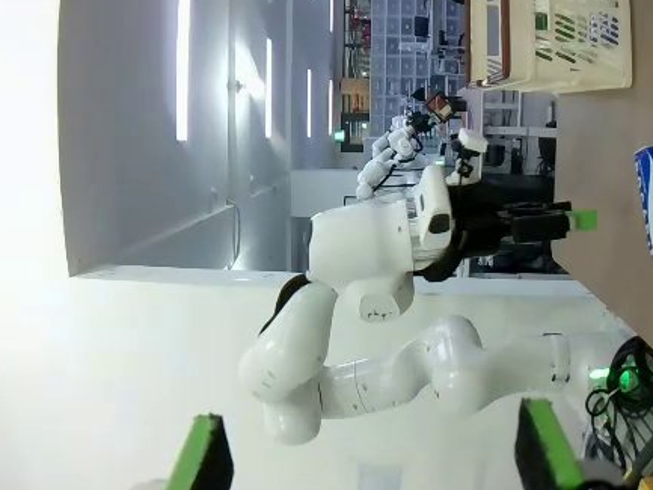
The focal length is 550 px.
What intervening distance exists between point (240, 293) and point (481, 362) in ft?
2.844

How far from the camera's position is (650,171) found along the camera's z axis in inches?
21.80

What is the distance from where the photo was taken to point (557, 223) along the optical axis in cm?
55.1

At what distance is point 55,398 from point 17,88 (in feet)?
3.796

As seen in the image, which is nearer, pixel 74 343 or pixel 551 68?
pixel 551 68

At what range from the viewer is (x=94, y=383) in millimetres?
1746

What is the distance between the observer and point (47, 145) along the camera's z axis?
5.714 ft

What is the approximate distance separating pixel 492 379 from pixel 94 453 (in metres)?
1.553

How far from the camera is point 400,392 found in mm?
919

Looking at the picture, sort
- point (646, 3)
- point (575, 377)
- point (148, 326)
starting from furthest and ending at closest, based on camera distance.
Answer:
point (148, 326), point (575, 377), point (646, 3)

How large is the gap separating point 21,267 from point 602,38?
1936mm

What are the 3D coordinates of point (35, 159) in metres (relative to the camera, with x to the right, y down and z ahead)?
(-1.038, -0.309, 1.758)

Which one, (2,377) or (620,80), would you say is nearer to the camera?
(620,80)

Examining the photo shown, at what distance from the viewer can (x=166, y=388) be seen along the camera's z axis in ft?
5.488

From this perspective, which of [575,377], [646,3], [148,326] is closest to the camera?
[646,3]

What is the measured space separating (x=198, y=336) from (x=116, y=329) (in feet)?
1.005

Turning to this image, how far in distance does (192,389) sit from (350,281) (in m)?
1.183

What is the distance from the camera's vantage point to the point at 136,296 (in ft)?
5.463

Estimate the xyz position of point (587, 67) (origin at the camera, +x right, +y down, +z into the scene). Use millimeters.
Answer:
(344, -234, 642)

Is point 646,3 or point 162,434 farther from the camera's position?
point 162,434

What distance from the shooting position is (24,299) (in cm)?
179.1

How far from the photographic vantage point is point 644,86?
0.633 meters

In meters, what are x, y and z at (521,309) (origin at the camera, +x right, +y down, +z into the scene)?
(0.527, 0.175, 1.416)
